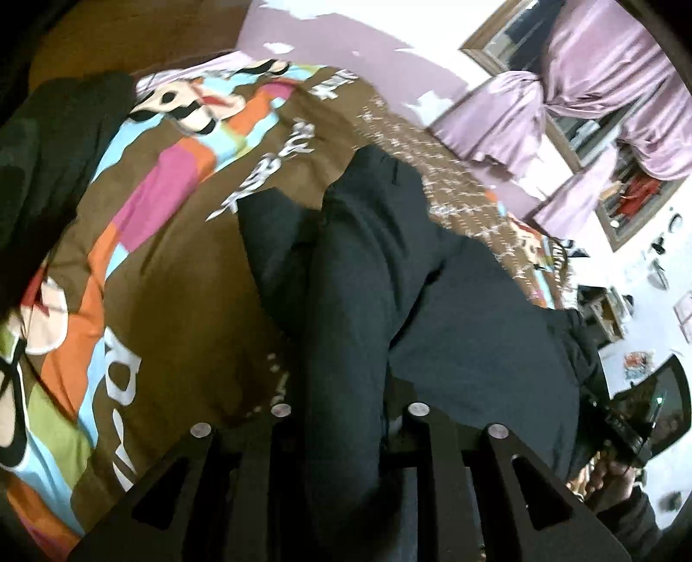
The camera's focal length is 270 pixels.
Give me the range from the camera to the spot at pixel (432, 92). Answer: 84.5 centimetres
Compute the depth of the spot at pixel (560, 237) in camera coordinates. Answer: 116.8 centimetres
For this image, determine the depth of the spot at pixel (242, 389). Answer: 17.8 centimetres
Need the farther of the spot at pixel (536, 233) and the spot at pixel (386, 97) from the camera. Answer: the spot at pixel (536, 233)
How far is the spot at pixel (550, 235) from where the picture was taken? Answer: 116.9 centimetres
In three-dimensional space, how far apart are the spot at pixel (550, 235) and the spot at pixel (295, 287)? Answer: 161.7 centimetres
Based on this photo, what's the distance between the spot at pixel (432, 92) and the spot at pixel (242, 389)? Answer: 121.4 centimetres
